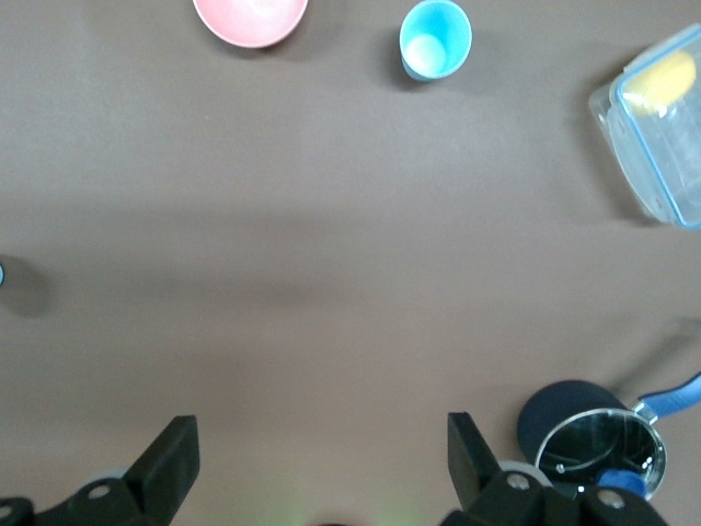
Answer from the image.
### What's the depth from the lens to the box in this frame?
The box sits about 494 mm away.

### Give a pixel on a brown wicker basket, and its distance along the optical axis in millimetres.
I can't see the brown wicker basket here.

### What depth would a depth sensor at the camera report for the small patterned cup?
I can't find the small patterned cup in this picture.

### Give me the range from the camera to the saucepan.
About 560 mm.

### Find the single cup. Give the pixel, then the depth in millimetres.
<435, 37>, 505 mm

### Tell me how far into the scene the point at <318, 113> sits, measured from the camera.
The depth is 545 mm.

